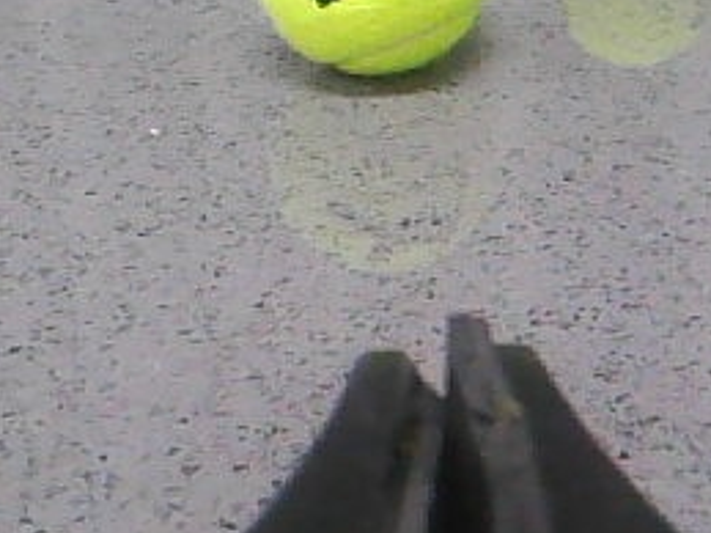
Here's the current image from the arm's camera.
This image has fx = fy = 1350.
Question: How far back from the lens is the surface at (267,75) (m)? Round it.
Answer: ~0.39 m

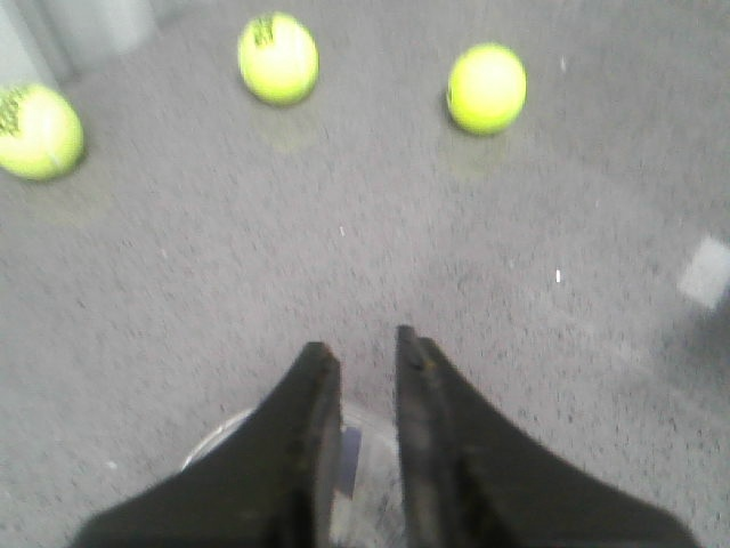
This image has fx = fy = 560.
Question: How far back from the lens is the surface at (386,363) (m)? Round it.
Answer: ~0.38 m

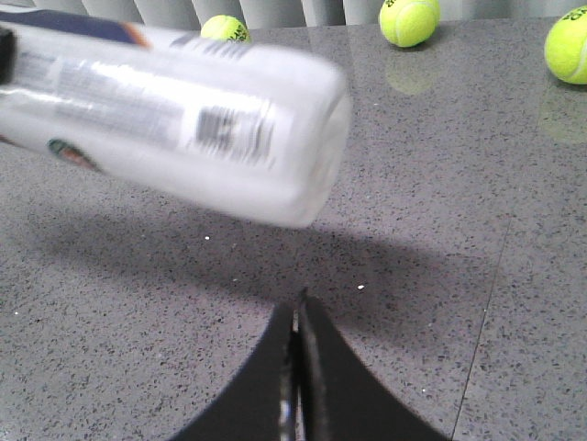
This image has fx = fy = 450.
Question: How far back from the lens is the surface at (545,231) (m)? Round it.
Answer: ~0.29 m

